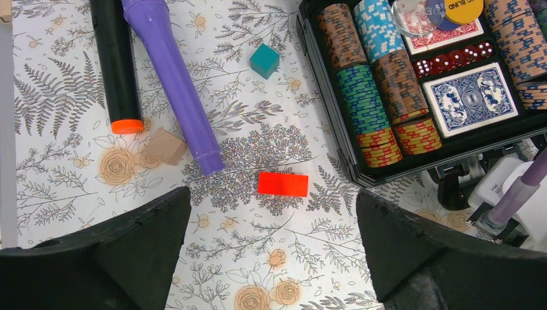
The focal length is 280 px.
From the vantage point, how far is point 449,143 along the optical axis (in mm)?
294

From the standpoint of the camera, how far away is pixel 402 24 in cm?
31.7

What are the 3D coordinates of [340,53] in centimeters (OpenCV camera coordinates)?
(7.2, -11.3, 30.0)

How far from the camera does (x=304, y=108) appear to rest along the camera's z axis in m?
0.34

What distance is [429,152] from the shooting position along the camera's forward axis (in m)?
0.29

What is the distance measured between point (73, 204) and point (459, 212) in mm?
448

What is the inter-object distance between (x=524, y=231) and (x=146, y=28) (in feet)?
1.25

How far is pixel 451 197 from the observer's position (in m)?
0.30

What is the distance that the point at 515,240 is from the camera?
19.1 centimetres

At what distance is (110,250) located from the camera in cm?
7.8

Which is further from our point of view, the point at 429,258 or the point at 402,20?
the point at 402,20

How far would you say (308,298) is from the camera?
0.31 meters

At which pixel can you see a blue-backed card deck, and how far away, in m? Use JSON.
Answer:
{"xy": [474, 98], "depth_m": 0.310}

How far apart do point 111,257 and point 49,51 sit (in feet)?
1.25

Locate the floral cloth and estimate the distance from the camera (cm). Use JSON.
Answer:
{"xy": [77, 142], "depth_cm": 32.6}

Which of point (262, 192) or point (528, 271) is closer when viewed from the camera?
point (528, 271)

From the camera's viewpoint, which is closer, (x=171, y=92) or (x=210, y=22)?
(x=171, y=92)

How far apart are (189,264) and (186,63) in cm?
23.7

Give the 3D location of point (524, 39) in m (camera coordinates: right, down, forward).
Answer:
(0.271, -0.128, 0.298)
